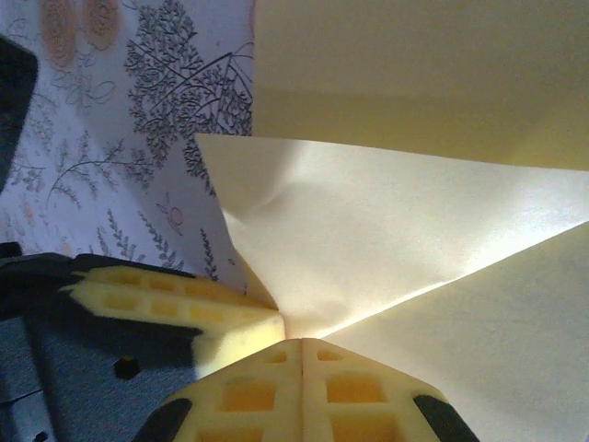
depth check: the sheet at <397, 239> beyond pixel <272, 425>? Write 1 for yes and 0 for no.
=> 1
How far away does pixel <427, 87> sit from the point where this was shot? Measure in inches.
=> 3.2 inches.
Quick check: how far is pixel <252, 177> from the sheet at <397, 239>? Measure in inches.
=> 1.7 inches.
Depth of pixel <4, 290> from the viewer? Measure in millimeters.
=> 97 millimeters.
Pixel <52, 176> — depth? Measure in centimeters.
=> 21.4 centimeters.
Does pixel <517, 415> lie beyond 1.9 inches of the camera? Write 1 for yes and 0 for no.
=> 1
